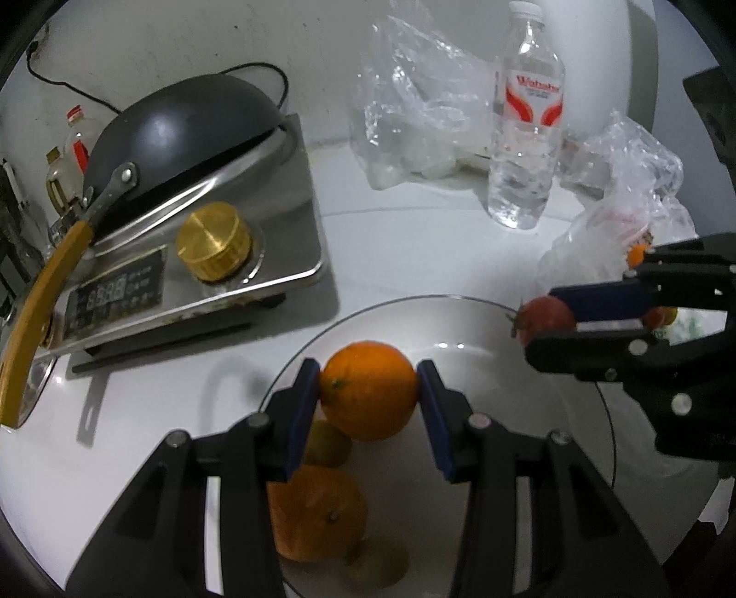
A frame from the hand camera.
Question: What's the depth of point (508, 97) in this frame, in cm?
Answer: 16.5 cm

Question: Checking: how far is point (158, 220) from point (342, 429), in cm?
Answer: 20.0 cm

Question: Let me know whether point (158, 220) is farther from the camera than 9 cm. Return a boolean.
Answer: true

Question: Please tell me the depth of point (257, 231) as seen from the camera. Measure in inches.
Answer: 5.9 in

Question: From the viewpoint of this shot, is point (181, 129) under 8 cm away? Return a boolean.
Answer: false

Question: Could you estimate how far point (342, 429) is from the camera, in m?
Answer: 0.105 m

